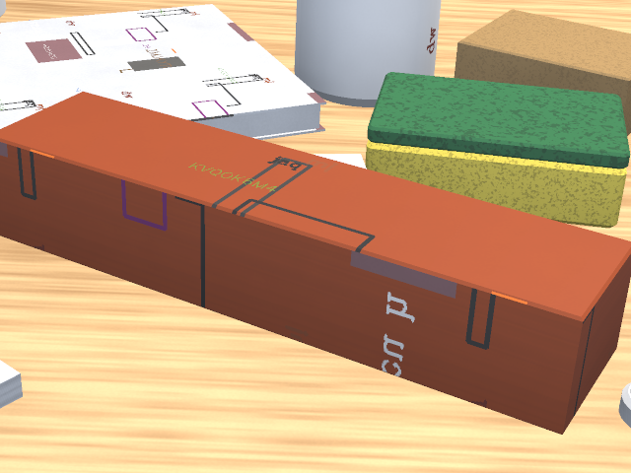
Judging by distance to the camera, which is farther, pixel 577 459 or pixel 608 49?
pixel 608 49

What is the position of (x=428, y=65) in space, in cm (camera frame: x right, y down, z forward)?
(4.9, -7.4, 50.3)

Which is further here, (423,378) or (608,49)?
(608,49)

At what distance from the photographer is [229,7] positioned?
0.620 meters

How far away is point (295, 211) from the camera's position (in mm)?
332

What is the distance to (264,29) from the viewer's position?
1.938 feet

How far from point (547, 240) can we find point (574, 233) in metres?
0.010

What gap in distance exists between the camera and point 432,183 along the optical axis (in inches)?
16.25

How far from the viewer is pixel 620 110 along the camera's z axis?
43.1 cm

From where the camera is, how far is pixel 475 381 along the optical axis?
1.023ft

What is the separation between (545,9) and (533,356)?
0.383 meters

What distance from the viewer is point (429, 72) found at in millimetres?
506

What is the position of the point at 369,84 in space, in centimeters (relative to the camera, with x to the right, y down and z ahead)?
(2.3, -6.5, 49.1)

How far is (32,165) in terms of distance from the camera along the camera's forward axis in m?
0.365

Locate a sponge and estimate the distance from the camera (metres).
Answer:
(505, 144), 0.401 metres

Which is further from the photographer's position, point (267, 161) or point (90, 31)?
point (90, 31)

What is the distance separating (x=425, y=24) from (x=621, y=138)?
0.116 meters

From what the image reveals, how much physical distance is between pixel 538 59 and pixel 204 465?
25.9 cm
